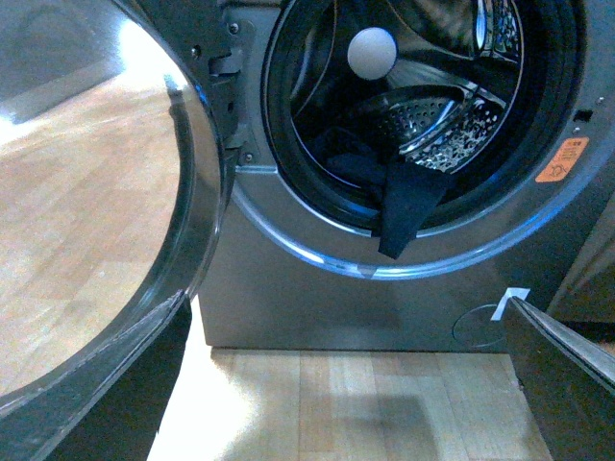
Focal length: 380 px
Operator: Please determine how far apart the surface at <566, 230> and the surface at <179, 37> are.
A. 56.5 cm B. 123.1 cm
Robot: A
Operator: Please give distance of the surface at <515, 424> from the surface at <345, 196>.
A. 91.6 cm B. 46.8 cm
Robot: B
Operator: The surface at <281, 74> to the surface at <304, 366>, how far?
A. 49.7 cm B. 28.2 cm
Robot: A
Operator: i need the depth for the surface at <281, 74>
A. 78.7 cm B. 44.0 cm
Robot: B
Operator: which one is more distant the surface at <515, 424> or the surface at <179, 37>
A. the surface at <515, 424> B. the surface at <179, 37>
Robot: A
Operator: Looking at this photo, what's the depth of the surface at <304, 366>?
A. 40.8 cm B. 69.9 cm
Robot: B
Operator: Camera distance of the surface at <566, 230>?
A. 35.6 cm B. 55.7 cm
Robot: B
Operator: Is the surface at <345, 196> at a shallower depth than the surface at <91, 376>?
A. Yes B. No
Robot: B
